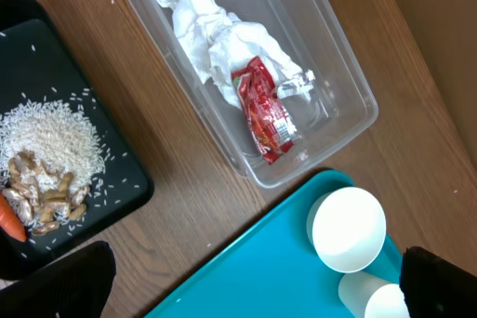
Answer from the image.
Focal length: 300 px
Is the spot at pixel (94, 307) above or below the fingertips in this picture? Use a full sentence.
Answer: The spot at pixel (94, 307) appears below the fingertips in the picture.
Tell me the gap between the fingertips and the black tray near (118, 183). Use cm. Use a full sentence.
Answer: The black tray near (118, 183) is located 33.7 centimetres from the end effector's fingertips.
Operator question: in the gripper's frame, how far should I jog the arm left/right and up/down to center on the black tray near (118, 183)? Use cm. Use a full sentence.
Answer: To center the black tray near (118, 183) on the tool axis, the gripper moves 17.8 centimetres to the left and 13.3 centimetres down.
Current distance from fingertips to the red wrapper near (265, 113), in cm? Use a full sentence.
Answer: Right now, the red wrapper near (265, 113) is 32.0 centimetres from the gripper tips.
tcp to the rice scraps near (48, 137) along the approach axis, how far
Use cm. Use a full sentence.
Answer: The forward distance from the fingertips along the approach axis to the rice scraps near (48, 137) is 25.4 centimetres.
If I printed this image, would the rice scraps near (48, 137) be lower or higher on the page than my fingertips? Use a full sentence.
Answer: The rice scraps near (48, 137) is higher in the image.
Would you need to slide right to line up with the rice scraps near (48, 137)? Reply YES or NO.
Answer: NO.
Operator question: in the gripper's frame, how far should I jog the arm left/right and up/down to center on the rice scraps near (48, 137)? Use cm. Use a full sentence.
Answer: To line the gripper up with the rice scraps near (48, 137) in its own frame, it should move 24.8 centimetres to the left and 6.8 centimetres down.
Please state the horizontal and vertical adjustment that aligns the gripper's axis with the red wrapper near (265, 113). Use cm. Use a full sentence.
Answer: To line the gripper up with the red wrapper near (265, 113) in its own frame, it should move 0.9 centimetres to the right and 6.0 centimetres down.
